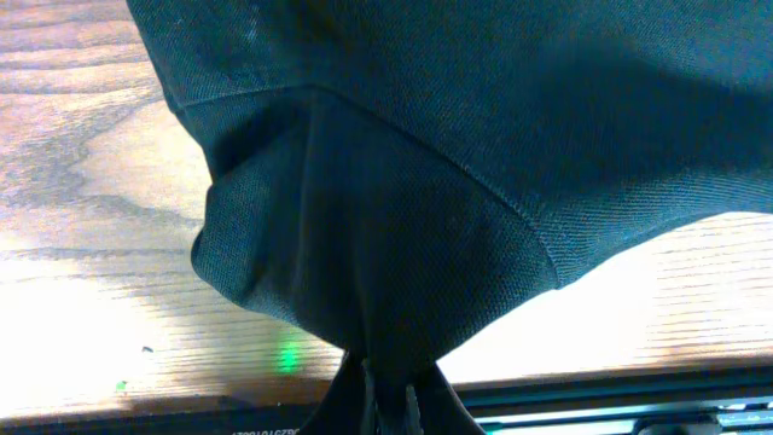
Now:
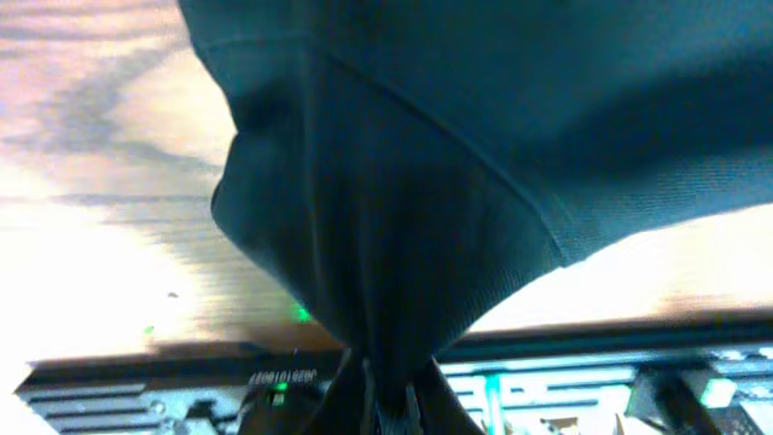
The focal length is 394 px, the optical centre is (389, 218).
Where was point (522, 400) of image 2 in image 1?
out of view
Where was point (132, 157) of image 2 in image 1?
[103, 210]
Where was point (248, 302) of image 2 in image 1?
[228, 355]
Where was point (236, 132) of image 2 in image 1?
[213, 184]
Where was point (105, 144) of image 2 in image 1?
[73, 197]
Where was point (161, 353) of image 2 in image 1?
[135, 409]
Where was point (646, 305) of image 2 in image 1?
[643, 352]
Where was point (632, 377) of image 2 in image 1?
[631, 428]
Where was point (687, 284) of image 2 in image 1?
[684, 331]
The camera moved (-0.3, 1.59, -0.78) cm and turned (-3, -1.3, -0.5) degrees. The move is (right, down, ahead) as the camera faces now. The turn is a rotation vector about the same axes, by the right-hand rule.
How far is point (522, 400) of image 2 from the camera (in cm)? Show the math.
In image 1: out of view, so can't triangulate
Depth by eye ≈ 26.5 cm
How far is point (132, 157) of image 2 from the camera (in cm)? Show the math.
In image 1: (103, 210)
Lens distortion: small
With the camera's turn undone = (103, 210) rotated by (3, 1.3, 0.5) degrees = (116, 187)
Parallax in y = 187 − 157 = 30 px
Pixels from centre = 187 − 218 = -31 px
Depth = (focal length × move down − pixels from centre × move ahead) / parallax = (394 × 1.59 − (-31) × (-0.78)) / 30 = (626.46 − 24.18) / 30 = 602.28 / 30 = 20.1 cm
